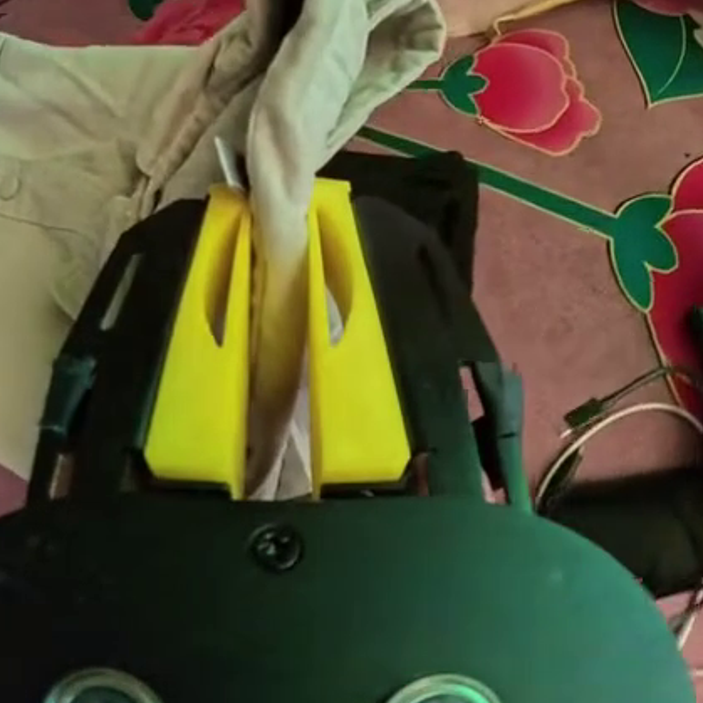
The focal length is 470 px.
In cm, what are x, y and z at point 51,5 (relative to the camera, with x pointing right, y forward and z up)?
(-75.6, 79.0, 82.4)

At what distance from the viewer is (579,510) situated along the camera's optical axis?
375mm

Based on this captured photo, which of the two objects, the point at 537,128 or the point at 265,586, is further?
the point at 537,128

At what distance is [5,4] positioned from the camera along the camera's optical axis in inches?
34.25

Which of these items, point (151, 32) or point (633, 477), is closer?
point (633, 477)

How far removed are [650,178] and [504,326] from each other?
230 mm

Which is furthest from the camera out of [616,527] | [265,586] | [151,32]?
[151,32]

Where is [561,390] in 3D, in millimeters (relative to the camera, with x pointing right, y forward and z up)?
(184, 411, -42)

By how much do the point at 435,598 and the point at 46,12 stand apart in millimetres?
1347

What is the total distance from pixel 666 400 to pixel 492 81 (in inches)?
15.64

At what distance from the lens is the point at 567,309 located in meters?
0.42

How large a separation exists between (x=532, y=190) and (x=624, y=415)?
23.5 centimetres

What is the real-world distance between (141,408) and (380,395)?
3.7cm

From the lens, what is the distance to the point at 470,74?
19.74 inches

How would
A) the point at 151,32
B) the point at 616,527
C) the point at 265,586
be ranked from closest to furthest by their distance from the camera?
the point at 265,586, the point at 616,527, the point at 151,32

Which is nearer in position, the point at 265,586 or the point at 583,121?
the point at 265,586

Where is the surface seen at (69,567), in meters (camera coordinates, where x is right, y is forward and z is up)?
(-0.031, 0.049, -0.028)

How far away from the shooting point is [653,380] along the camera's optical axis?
39.2cm

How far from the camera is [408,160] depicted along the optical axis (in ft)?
1.48

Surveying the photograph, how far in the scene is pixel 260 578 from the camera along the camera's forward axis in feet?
0.17

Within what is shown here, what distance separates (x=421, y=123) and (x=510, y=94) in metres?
0.12

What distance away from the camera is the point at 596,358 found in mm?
410

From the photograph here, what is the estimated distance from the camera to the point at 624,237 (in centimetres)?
42.6
